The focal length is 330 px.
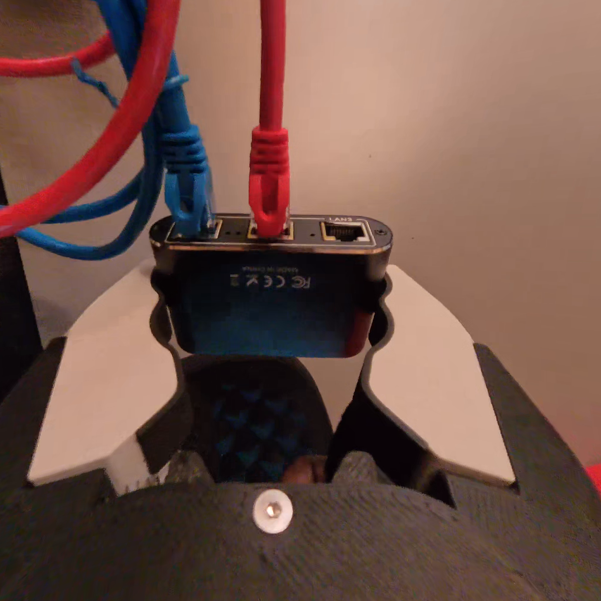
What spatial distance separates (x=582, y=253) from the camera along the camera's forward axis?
27.5 cm

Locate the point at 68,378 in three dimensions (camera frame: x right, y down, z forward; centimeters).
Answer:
(-5.3, 1.7, 7.2)

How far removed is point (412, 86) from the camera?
0.24 m

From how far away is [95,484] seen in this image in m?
0.06

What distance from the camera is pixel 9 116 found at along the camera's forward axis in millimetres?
172

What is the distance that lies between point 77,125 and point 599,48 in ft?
1.31

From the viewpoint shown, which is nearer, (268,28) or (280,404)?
(268,28)

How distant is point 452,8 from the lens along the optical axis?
0.809 feet

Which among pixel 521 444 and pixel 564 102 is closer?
pixel 521 444

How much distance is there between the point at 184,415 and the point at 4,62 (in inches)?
5.75

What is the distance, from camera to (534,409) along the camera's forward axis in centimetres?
7.6

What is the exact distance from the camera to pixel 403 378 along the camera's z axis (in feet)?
0.26

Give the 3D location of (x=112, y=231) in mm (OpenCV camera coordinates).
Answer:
(-114, -42, 188)

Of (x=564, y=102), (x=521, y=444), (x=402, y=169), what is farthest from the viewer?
(x=564, y=102)

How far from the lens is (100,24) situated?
184mm

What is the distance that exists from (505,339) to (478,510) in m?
0.23
